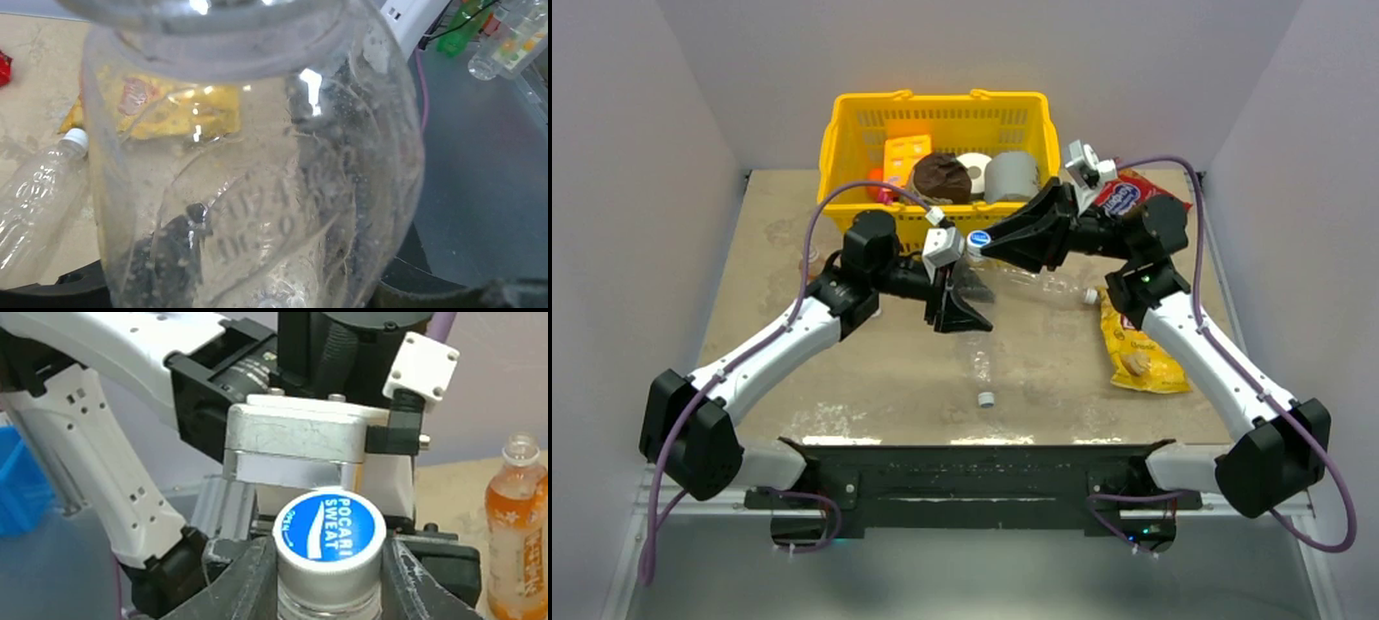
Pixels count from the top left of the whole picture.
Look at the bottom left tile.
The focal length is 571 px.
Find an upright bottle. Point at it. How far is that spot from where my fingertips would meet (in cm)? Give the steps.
Where the fingertips would meet: pixel (329, 548), depth: about 14.9 cm
Upright bottle: pixel (519, 536), depth: about 50.8 cm
Forward = object depth - fingertip depth = 50.8 - 14.9 = 35.9 cm
Right of the fingertips: about 16.6 cm
Down from the fingertips: about 3.3 cm
Straight-line distance = sqrt(forward^2 + right^2 + down^2) = sqrt(35.9^2 + 16.6^2 + 3.3^2) = 39.7 cm
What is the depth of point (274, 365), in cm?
31.1
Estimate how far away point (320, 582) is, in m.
0.135
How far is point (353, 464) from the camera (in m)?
0.167
